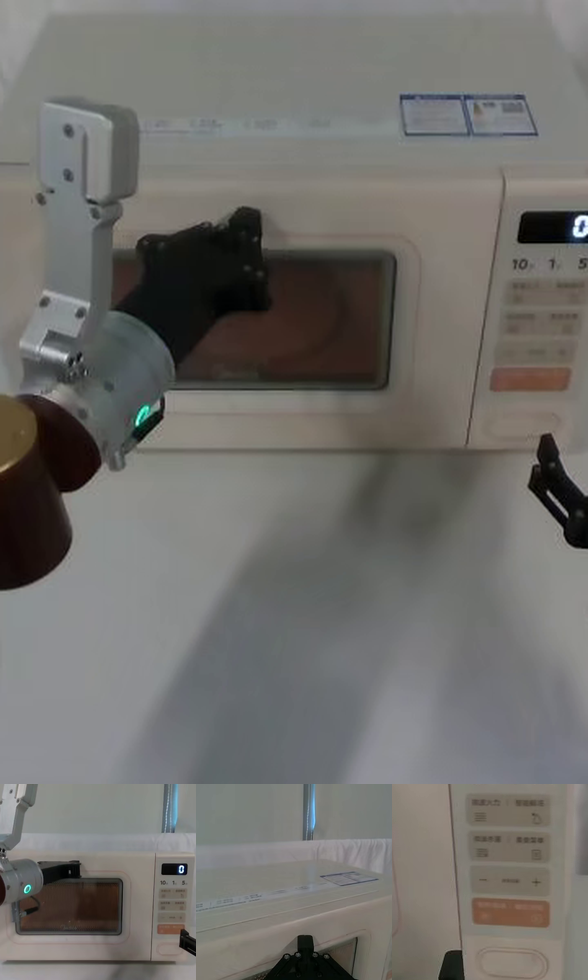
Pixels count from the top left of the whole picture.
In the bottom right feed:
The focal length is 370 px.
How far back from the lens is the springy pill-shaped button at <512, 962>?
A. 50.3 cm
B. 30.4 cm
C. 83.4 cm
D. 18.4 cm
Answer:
B
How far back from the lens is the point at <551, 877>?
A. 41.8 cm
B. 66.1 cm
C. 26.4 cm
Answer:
C
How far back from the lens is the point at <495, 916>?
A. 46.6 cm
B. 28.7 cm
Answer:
B
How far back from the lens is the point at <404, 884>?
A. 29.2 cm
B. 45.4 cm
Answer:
A
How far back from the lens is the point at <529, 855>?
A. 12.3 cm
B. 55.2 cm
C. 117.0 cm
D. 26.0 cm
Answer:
D
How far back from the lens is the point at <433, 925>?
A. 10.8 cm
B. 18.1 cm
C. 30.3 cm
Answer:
C
